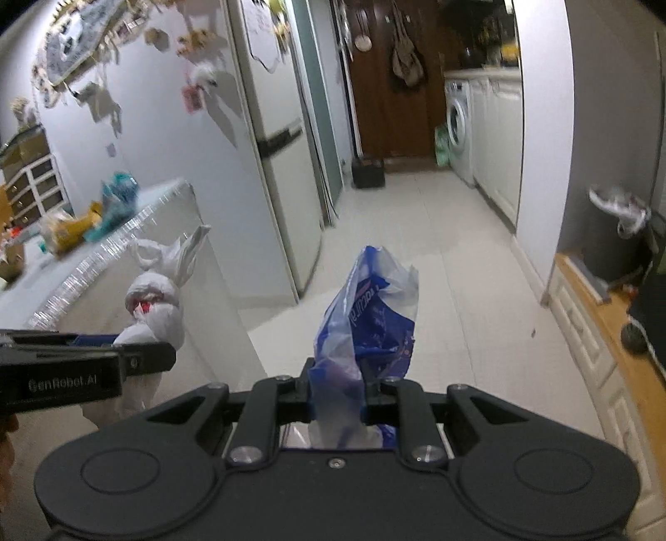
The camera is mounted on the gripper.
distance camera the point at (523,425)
Around 60 millimetres

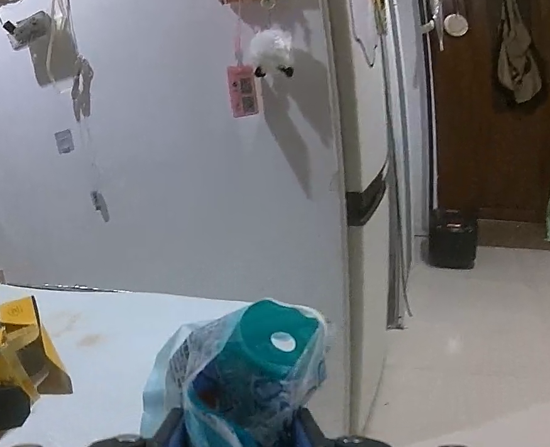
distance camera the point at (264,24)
Around 846 millimetres

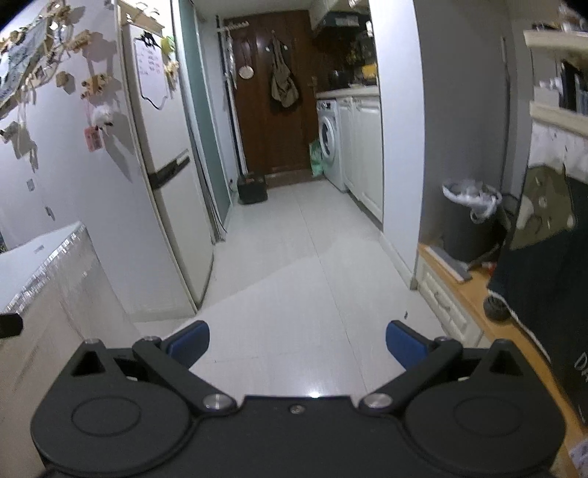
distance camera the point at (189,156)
Around 1364 millimetres

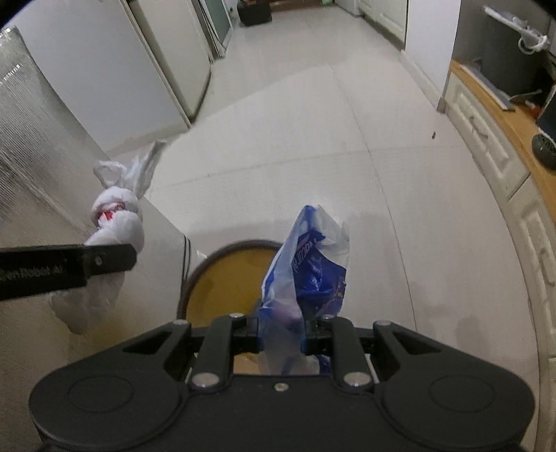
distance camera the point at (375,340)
Around 86 millimetres

